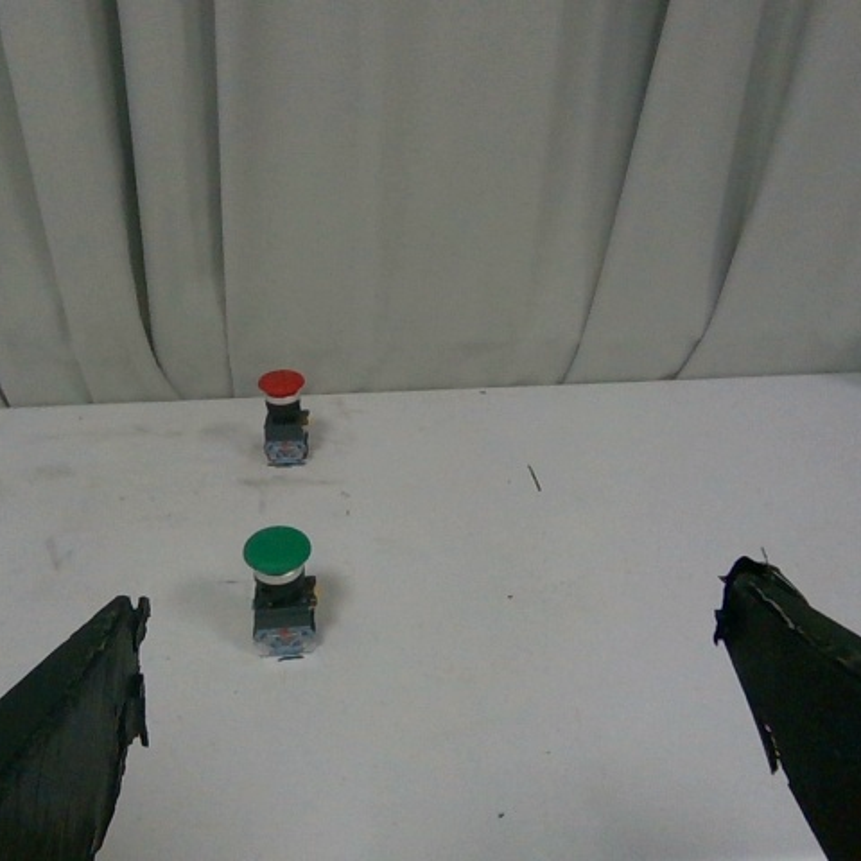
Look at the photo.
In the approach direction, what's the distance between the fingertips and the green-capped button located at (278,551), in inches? about 9.5 inches
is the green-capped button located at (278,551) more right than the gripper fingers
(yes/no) no
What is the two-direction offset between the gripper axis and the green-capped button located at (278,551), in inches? 1.8 inches to the left / 7.3 inches down
